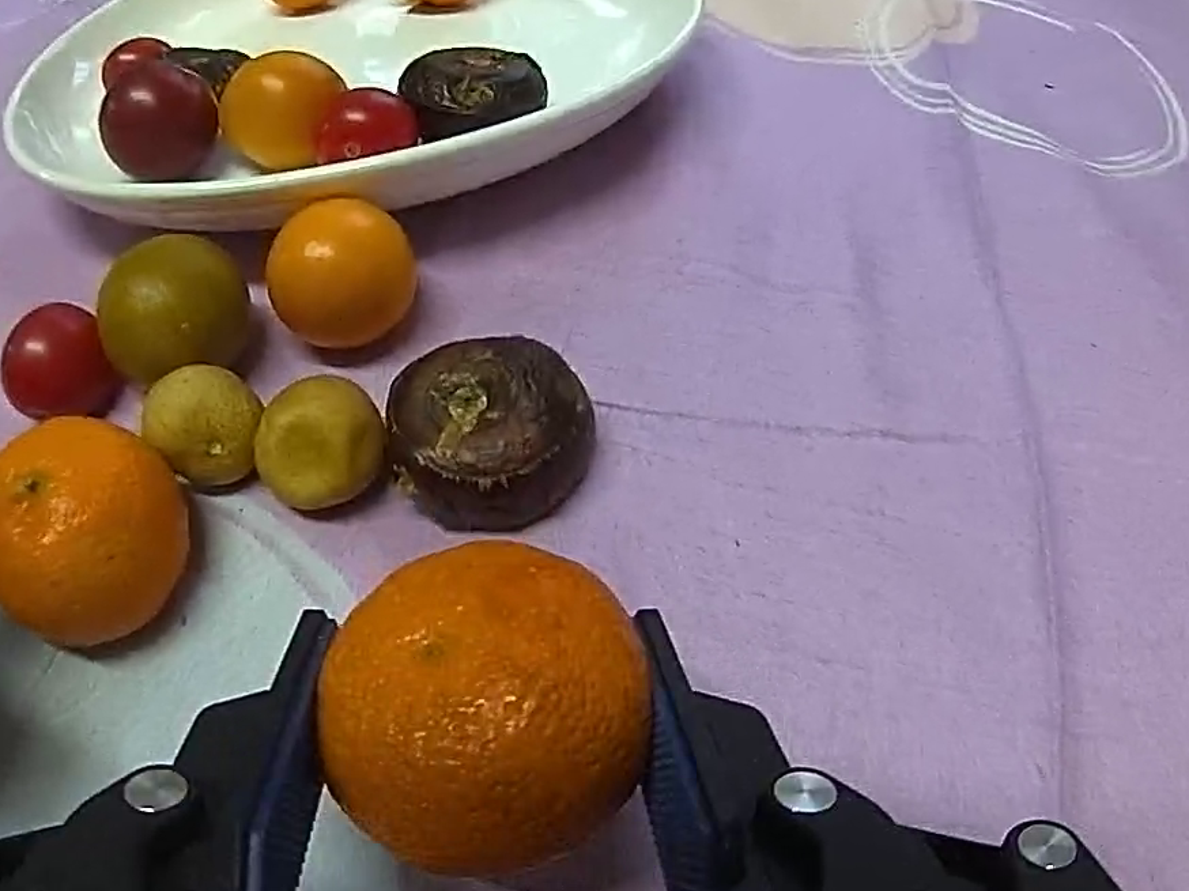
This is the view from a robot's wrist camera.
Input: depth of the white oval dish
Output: 28.6 centimeters.
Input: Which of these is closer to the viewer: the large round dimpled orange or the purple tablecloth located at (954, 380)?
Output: The large round dimpled orange.
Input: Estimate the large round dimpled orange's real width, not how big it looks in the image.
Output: 4.0 centimeters.
